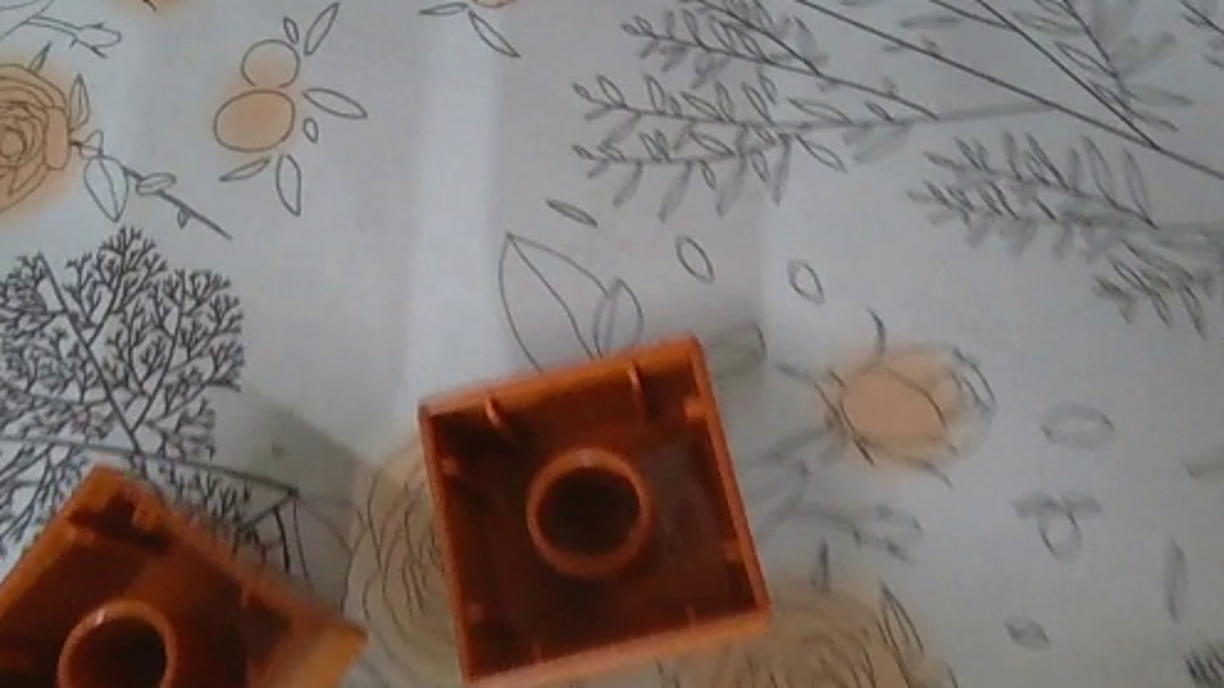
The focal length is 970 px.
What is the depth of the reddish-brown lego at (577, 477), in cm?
10.1
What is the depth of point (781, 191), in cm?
13.6
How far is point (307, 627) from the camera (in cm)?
10.0
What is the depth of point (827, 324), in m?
0.13
